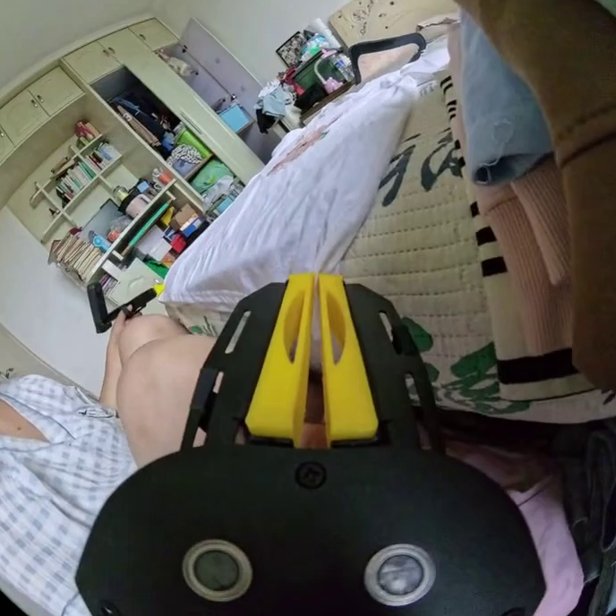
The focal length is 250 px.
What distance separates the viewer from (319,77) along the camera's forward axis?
1895 millimetres

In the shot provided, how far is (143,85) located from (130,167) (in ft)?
3.777

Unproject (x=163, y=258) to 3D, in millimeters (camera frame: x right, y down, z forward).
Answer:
(-1842, -592, 2851)

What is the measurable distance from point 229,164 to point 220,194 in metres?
1.355

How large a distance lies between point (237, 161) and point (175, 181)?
918 millimetres

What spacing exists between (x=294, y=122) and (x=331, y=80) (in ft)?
2.144

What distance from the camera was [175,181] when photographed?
8.224ft

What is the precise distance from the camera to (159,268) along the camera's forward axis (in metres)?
2.742

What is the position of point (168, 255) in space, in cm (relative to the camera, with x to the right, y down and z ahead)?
(-179.8, -63.7, 290.6)

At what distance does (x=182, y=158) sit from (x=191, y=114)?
25.72 inches

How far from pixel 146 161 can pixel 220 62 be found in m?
1.804

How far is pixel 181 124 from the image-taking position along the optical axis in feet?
8.046

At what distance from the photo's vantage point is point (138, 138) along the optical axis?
211.8 centimetres

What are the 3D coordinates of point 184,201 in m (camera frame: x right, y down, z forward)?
(-1.572, -1.302, 2.775)

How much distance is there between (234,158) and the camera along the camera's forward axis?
2951 mm

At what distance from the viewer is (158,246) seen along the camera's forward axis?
9.186 feet

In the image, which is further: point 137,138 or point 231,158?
point 231,158

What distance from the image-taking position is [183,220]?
2.768m

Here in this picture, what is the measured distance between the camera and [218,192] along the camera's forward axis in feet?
6.487
